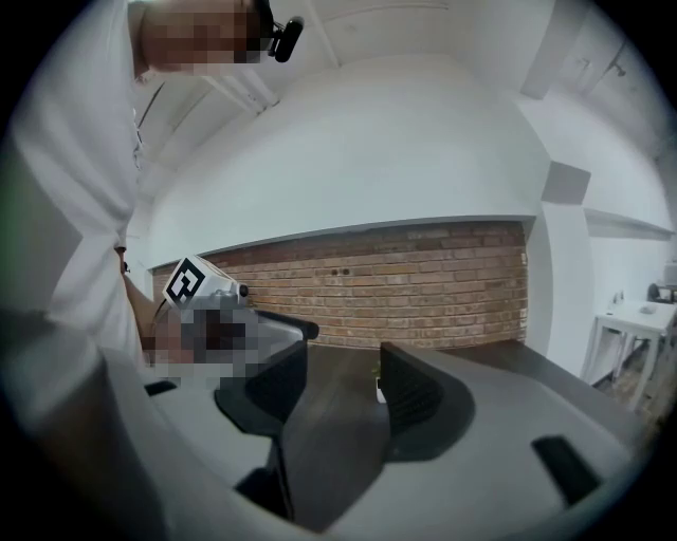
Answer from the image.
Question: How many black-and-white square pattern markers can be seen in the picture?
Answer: One

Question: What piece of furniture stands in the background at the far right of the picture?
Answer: A white table

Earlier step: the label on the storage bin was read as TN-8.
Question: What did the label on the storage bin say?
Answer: The storage bin's label said TN-8.

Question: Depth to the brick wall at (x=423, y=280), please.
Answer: About 0.779 m

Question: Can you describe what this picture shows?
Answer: A fisheye view past two dark gripper jaws shows a dark surface, a brick and white wall, and a person in white at the left holding another device with a black-and-white marker.

